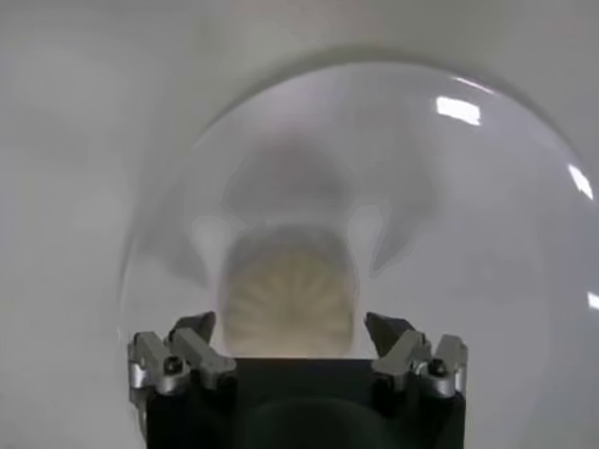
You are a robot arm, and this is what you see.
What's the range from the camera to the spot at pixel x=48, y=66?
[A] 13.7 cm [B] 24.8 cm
B

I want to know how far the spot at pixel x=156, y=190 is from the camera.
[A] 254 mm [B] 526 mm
A

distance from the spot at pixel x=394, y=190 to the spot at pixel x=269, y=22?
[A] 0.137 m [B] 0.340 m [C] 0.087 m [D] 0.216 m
A

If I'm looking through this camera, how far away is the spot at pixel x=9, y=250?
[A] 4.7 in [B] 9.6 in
B

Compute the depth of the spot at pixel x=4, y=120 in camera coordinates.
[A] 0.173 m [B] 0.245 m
B

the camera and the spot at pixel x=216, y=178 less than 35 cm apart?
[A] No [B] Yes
B

